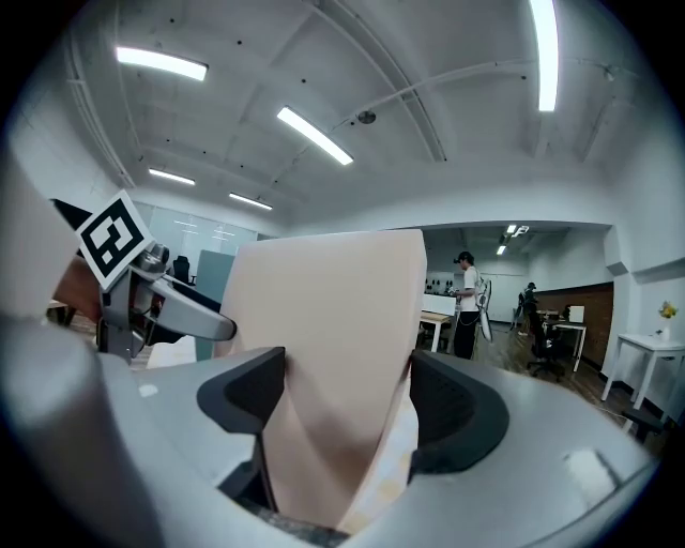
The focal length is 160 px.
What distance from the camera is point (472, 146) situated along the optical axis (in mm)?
1763

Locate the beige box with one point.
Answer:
(333, 343)

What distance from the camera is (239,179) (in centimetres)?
377.6

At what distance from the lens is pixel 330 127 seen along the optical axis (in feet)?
7.184

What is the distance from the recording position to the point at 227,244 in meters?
4.272

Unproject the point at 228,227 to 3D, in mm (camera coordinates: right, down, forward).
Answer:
(-3574, -1350, 4236)

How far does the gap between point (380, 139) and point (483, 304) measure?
119.98 inches

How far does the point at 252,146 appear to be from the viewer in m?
2.673

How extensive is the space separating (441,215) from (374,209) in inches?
52.27

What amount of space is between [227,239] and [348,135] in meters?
4.351

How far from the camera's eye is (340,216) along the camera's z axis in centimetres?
372.9

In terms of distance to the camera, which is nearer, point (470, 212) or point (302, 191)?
point (470, 212)

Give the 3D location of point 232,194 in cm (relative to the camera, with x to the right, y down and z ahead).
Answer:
(-276.4, -190.0, 328.4)

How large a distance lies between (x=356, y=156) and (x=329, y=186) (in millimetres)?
1519

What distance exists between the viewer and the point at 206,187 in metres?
3.594

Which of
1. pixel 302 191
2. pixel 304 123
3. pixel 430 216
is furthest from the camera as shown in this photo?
pixel 302 191

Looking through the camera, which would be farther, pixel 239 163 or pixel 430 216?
pixel 239 163

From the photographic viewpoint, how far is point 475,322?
182.6cm
